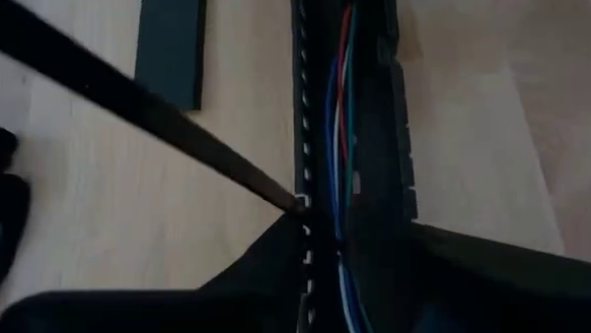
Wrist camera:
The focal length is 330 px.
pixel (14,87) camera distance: 28 centimetres
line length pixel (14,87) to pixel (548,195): 39 centimetres
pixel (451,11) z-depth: 19 centimetres
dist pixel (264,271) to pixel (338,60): 14 centimetres
